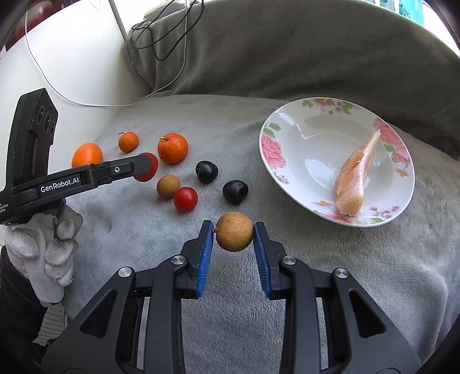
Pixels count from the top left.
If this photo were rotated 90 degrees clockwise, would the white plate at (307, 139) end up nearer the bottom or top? bottom
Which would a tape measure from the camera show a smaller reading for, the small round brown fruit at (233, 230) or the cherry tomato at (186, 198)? the small round brown fruit
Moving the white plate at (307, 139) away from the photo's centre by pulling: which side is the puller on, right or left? right
